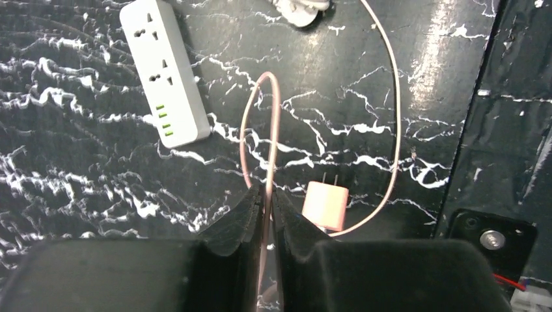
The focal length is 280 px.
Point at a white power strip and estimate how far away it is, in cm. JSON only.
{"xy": [148, 19], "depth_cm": 29.7}
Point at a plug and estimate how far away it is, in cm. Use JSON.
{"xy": [325, 205], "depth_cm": 28.3}
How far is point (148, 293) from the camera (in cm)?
3.1
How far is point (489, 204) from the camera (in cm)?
27.2
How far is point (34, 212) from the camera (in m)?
0.460
